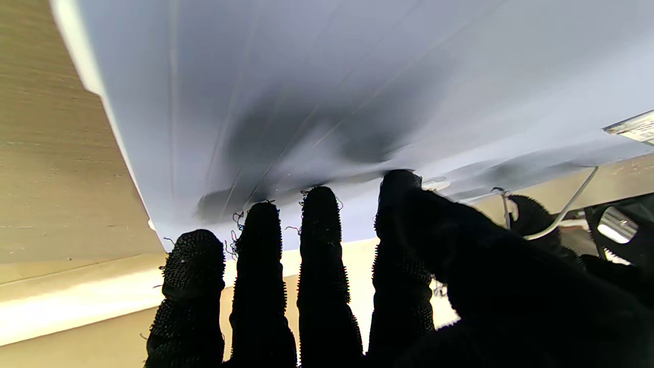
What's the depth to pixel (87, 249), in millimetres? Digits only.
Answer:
304
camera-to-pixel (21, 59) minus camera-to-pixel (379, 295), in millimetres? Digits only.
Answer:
-46
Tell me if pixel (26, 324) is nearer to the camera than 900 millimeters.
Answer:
yes
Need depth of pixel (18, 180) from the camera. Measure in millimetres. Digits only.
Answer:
128
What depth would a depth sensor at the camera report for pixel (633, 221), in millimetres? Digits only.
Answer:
126
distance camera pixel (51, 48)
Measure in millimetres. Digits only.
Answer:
65
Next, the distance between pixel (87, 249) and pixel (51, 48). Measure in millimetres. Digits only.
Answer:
325
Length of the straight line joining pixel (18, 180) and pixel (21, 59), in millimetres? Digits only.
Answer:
96
